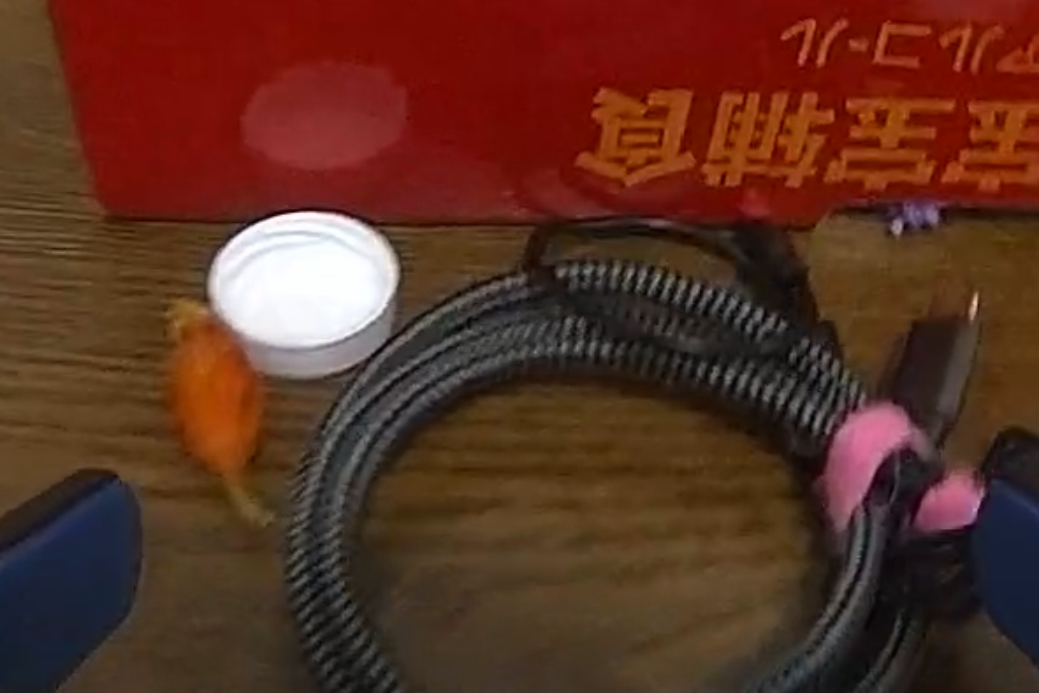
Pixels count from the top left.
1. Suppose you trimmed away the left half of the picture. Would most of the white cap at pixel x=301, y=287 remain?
No
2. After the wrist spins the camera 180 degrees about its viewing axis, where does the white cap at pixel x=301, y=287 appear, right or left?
Right
